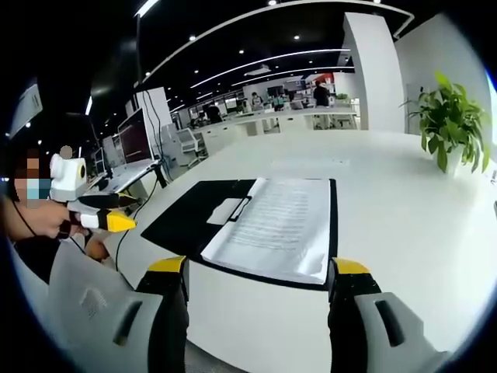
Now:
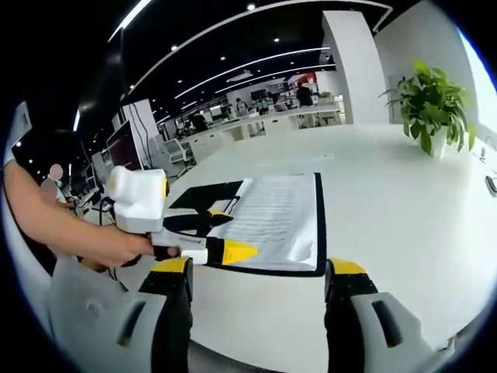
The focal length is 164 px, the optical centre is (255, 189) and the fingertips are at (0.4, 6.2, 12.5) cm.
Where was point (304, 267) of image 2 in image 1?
[313, 280]
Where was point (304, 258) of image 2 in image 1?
[314, 272]
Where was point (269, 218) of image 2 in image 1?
[281, 224]
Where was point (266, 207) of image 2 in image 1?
[278, 212]
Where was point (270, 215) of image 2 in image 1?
[282, 221]
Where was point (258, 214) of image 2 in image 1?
[270, 218]
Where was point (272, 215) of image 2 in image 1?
[285, 221]
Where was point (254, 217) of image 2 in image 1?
[265, 221]
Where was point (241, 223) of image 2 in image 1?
[252, 226]
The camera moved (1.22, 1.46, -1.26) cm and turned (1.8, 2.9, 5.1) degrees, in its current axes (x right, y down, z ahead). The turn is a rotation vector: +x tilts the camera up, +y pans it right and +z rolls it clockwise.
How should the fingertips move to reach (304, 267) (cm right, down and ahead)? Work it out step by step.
In image 1: (313, 280)
Lens distortion: too large to triangulate
Depth by eye ≈ 20.7 cm
Right of the camera ≈ 6.9 cm
Down from the camera ≈ 11.1 cm
Offset = (right, down, depth) - fingertips = (6.9, 11.1, 20.7) - (0.4, 6.2, 12.5) = (6.5, 4.9, 8.2) cm
Would closing now pinch that exact spot? no
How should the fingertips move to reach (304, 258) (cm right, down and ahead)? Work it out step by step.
In image 1: (314, 272)
Lens distortion: too large to triangulate
Depth by eye ≈ 21.2 cm
Right of the camera ≈ 7.0 cm
Down from the camera ≈ 9.8 cm
Offset = (right, down, depth) - fingertips = (7.0, 9.8, 21.2) - (0.4, 6.2, 12.5) = (6.6, 3.6, 8.7) cm
Would closing now pinch that exact spot? no
